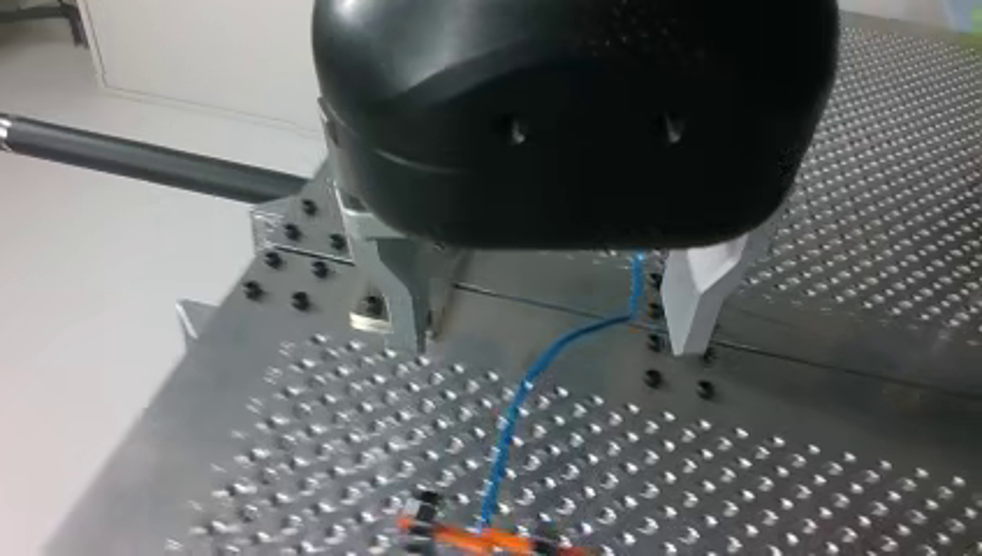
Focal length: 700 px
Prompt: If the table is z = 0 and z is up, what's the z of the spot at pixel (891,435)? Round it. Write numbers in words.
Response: zero inches

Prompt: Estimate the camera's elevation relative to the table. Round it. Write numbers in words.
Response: twelve inches

